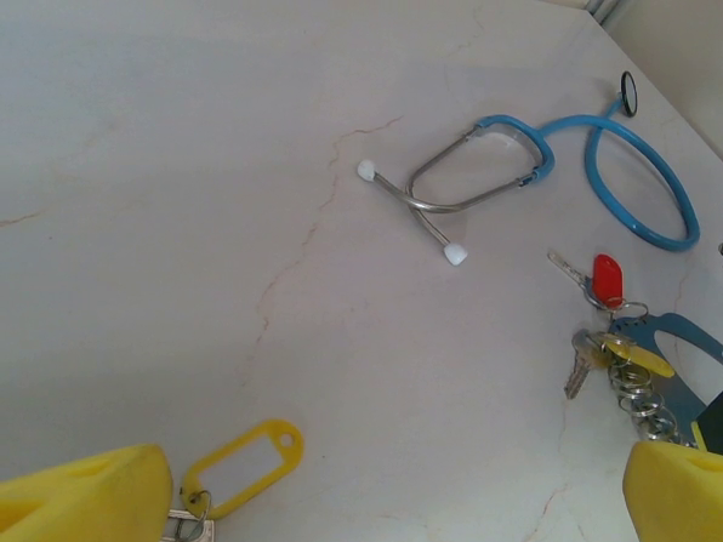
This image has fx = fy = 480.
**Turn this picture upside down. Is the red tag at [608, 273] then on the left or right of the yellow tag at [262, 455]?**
Left

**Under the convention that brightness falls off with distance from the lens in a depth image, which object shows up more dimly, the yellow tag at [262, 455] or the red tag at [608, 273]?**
The red tag

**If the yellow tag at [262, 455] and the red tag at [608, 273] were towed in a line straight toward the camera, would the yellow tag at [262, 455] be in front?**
Yes

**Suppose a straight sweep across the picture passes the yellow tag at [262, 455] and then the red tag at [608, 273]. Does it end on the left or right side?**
Right

